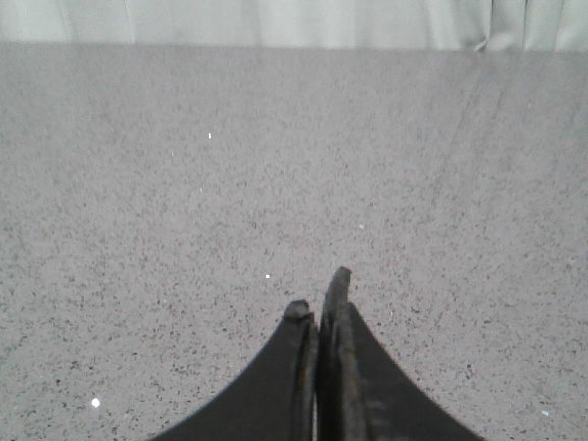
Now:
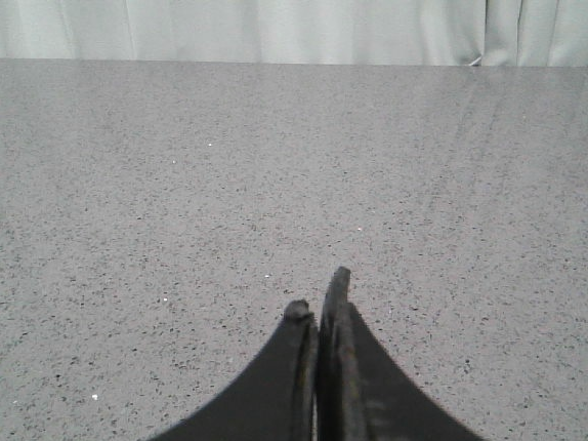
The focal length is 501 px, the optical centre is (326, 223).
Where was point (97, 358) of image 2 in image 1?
[97, 362]
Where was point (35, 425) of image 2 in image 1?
[35, 432]
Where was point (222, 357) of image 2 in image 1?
[223, 361]
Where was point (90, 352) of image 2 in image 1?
[90, 356]
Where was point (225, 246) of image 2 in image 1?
[226, 244]
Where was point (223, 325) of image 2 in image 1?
[224, 328]
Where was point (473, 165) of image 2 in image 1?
[477, 158]
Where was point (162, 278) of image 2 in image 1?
[162, 278]
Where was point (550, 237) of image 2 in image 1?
[554, 235]
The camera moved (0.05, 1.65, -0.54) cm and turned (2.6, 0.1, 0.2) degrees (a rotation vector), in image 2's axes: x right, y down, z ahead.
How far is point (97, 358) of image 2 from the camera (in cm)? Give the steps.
Same point in image 1: (97, 362)
Lens distortion: small
With the camera's turn undone = (97, 362) rotated by (-2.6, -0.1, -0.2) degrees = (93, 388)
Parallax in y = 388 - 358 = 30 px
Pixels from centre = 388 - 223 = 165 px
Depth = (focal length * move down - pixels from centre * move ahead) / parallax = (501 * 1.65 - 165 * (-0.54)) / 30 = (826.65 - (-89.1)) / 30 = 915.75 / 30 = 30.5 cm
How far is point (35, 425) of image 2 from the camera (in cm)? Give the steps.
Same point in image 1: (35, 432)
Lens distortion: small
With the camera's turn undone = (35, 432) rotated by (-2.6, -0.1, -0.2) degrees = (29, 461)
Parallax in y = 461 - 425 = 36 px
Pixels from centre = 461 - 223 = 238 px
Depth = (focal length * move down - pixels from centre * move ahead) / parallax = (501 * 1.65 - 238 * (-0.54)) / 36 = (826.65 - (-128.52)) / 36 = 955.17 / 36 = 26.5 cm
